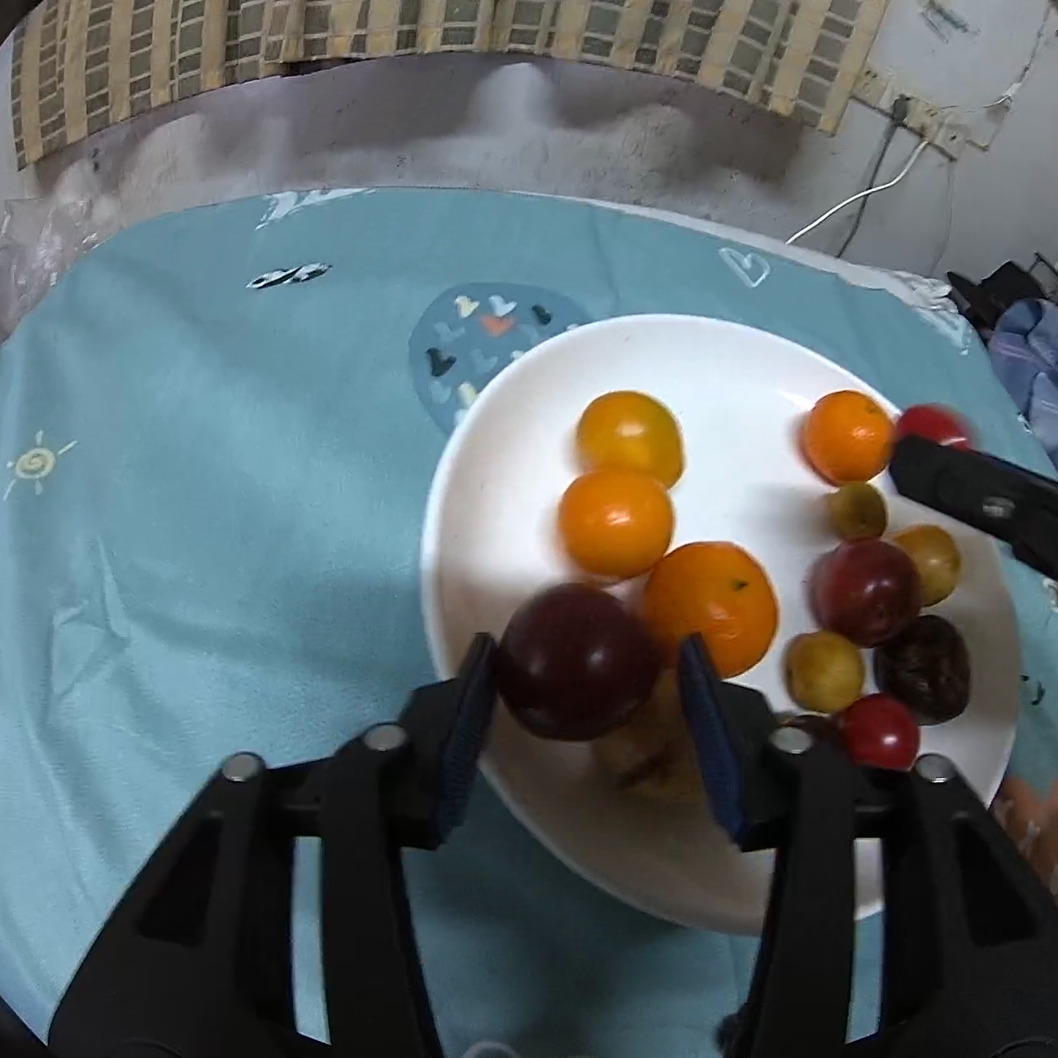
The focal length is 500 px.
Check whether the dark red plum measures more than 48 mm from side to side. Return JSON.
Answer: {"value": false}
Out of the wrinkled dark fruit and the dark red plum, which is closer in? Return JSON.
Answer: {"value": "dark red plum"}
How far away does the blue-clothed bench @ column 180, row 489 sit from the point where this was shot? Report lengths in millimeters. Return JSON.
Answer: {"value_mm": 152}
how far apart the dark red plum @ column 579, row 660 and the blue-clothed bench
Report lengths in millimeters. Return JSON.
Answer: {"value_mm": 174}
